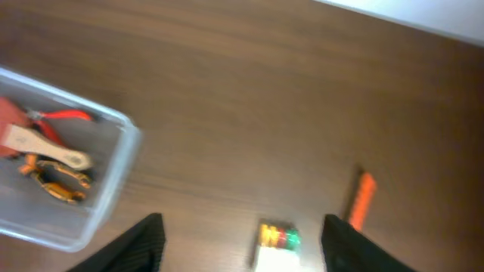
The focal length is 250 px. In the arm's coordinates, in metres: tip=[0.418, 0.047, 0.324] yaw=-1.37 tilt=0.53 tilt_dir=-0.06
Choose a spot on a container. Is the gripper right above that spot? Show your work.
Container: at (57, 225)
Spot straight below the gripper: (211, 170)
Gap right in the picture ≈ -0.242 m
Gap up in the picture ≈ -0.089 m
Picture right, in the arm's axes = (cos(yaw), sin(yaw)) = (cos(-1.37), sin(-1.37)) = (0.199, -0.980)
Picture up, in the arm's axes = (-sin(yaw), cos(yaw)) = (0.980, 0.199)
Move = gap right · picture right + gap up · picture up = -0.242 · (0.199, -0.980) + (-0.089) · (0.980, 0.199) = (-0.135, 0.219) m
Target = tip + move = (0.418, 0.047) + (-0.135, 0.219) = (0.283, 0.266) m
Length of the move = √((-0.135)² + 0.219²) = 0.257 m
Lined up (within 0.02 m)? 0.257 ≥ 0.02, so no
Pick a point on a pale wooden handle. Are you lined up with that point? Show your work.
Pale wooden handle: at (24, 140)
Spot straight below the gripper: (211, 170)
Gap right in the picture ≈ -0.279 m
Gap up in the picture ≈ 0.045 m
Picture right, in the arm's axes = (cos(yaw), sin(yaw)) = (cos(-1.37), sin(-1.37)) = (0.199, -0.980)
Picture up, in the arm's axes = (-sin(yaw), cos(yaw)) = (0.980, 0.199)
Move = gap right · picture right + gap up · picture up = -0.279 · (0.199, -0.980) + 0.045 · (0.980, 0.199) = (-0.011, 0.282) m
Target = tip + move = (0.418, 0.047) + (-0.011, 0.282) = (0.407, 0.329) m
Length of the move = √((-0.011)² + 0.282²) = 0.282 m
Lined up (within 0.02 m)? 0.282 ≥ 0.02, so no
